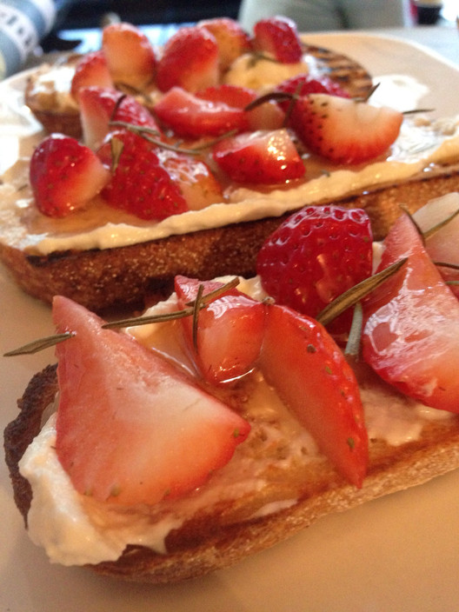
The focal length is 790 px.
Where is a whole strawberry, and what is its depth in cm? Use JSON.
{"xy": [316, 257], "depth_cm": 13.2}
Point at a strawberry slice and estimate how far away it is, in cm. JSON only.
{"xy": [133, 416], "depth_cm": 11.2}
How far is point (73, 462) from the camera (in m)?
0.113
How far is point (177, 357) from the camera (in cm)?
12.8
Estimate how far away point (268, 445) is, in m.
0.122
